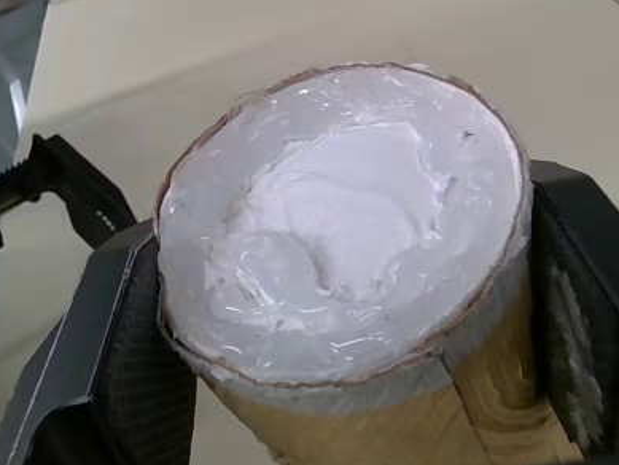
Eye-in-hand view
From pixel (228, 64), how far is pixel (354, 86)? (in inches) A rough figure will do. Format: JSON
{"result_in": 13}
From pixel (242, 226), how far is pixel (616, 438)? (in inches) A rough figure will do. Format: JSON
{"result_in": 2}
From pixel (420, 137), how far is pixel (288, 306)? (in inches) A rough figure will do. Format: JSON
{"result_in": 1}
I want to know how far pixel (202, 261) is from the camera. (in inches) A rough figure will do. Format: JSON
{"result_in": 3}
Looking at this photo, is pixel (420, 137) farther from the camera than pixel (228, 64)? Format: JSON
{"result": false}
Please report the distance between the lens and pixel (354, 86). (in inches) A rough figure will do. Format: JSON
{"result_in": 4}
